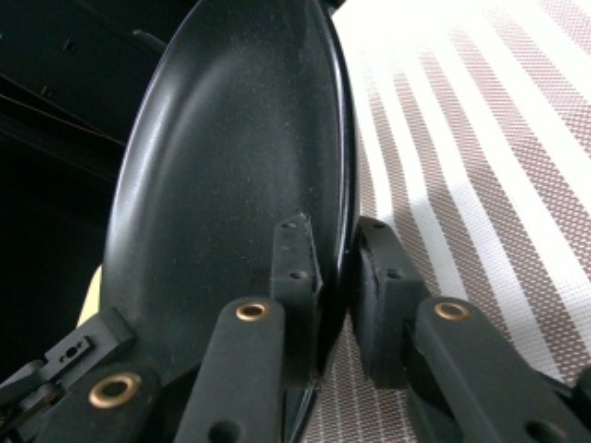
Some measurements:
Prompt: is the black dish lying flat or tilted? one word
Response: tilted

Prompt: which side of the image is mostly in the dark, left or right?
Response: the left side

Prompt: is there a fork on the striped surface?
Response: no, none visible

Prompt: From the camera, how far is the large black plate near (x=228, y=167) in cm? A rough figure will do. Return JSON.
Response: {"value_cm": 20}

